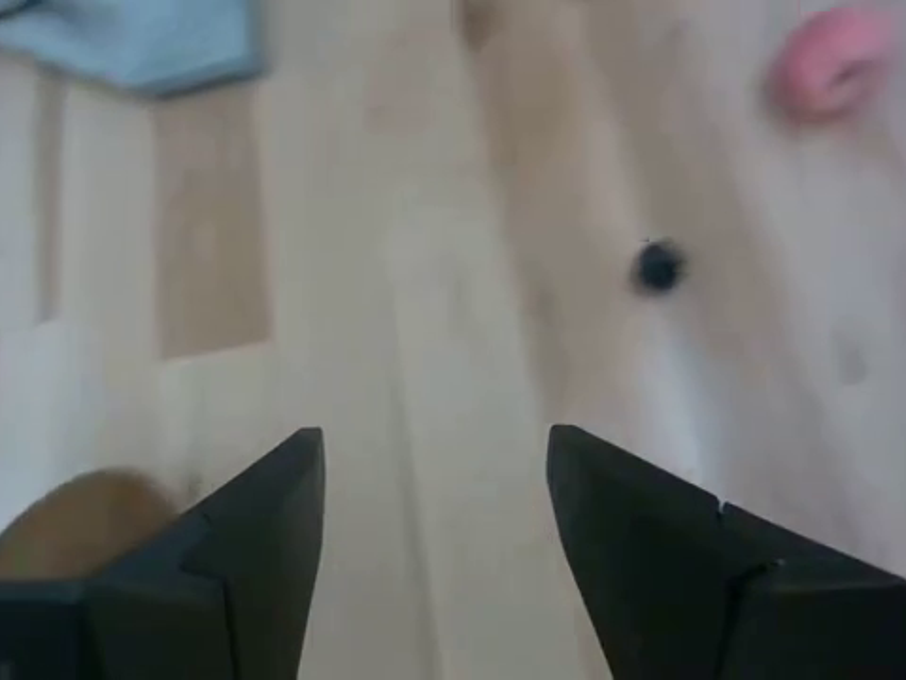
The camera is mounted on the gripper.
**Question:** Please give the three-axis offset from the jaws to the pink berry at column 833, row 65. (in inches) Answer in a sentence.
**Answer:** Seen from the gripper's frame, the fingertips reach the pink berry at column 833, row 65 by moving 5.2 inches right, 2.8 inches up and 4.5 inches forward.

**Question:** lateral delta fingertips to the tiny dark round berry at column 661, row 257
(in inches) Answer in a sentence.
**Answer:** Measured sideways from the fingers, the position of the tiny dark round berry at column 661, row 257 is 3.1 inches right.

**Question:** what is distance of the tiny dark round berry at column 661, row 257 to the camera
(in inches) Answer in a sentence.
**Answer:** From the lens, the tiny dark round berry at column 661, row 257 is about 7.7 inches away.

